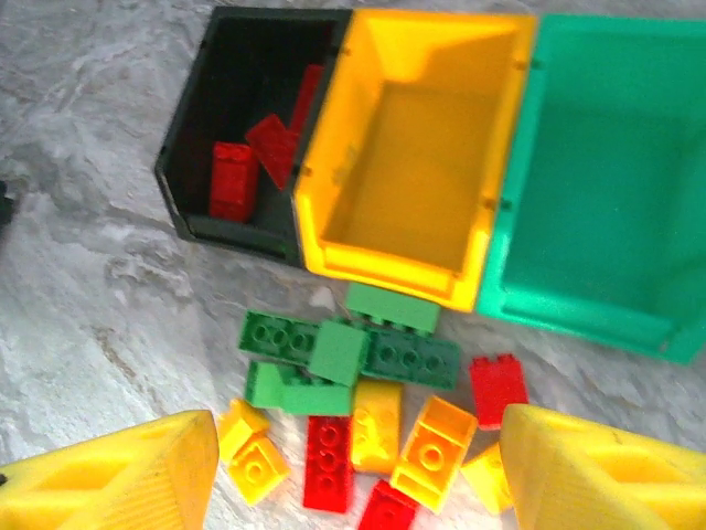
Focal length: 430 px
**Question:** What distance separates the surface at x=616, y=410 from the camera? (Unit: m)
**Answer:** ~0.271 m

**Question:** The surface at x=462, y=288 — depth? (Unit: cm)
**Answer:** ~27.0 cm

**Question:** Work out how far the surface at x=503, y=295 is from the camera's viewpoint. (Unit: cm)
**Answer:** ~26.0 cm

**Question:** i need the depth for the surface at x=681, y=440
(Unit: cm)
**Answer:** ~25.9 cm

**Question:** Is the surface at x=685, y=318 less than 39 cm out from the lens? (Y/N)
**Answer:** Y

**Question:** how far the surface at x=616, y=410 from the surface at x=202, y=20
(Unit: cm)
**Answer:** ~50.5 cm

